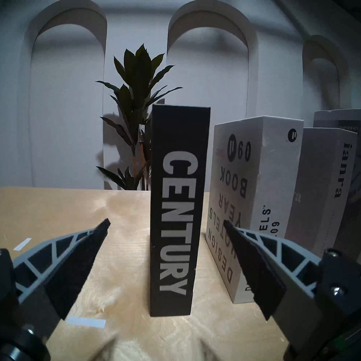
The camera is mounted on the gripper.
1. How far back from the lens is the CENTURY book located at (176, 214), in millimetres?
Around 156 millimetres
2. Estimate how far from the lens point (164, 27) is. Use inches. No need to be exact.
Around 49 inches
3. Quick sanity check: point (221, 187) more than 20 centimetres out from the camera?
Yes
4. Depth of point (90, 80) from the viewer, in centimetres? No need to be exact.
Around 142 centimetres
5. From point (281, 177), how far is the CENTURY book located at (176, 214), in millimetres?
Around 110 millimetres
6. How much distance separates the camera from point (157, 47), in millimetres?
Around 1282 millimetres
